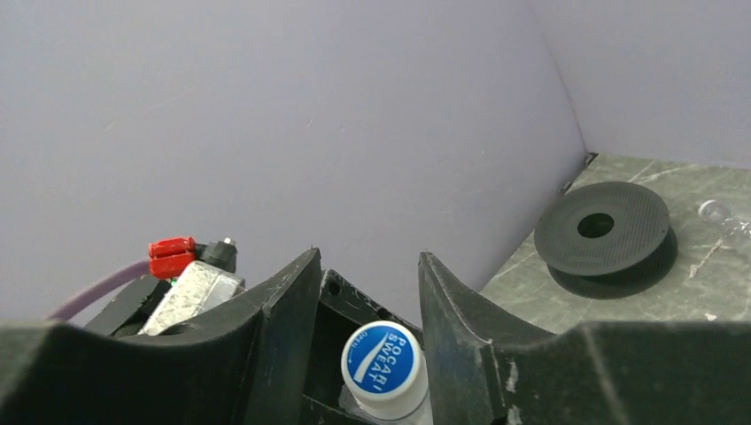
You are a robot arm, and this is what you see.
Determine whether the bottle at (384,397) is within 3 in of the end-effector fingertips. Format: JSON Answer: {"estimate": true}
